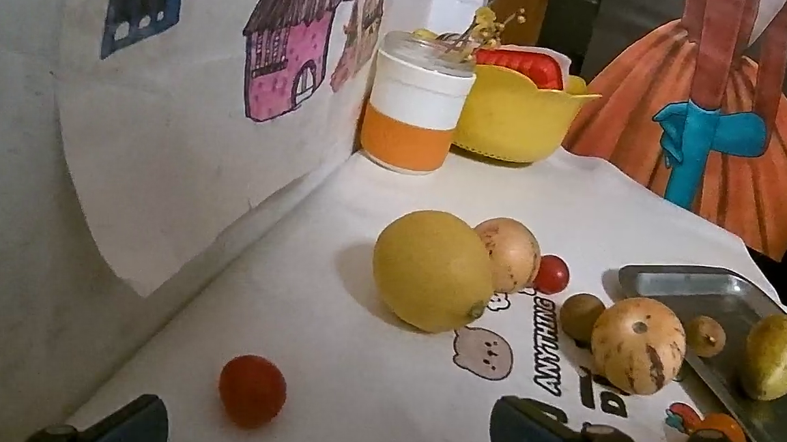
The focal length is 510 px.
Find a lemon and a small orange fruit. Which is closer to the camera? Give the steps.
Lemon: pixel (432, 264), depth ≈ 22.0 cm
Small orange fruit: pixel (250, 384), depth ≈ 17.0 cm
Depths: 17.0 < 22.0
Closer to the camera: small orange fruit
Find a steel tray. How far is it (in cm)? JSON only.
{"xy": [705, 288], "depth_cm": 34.2}
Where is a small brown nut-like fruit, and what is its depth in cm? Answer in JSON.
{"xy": [705, 335], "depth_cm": 25.7}
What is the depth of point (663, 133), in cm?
73.6
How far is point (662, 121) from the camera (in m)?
0.73
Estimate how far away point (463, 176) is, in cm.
44.1
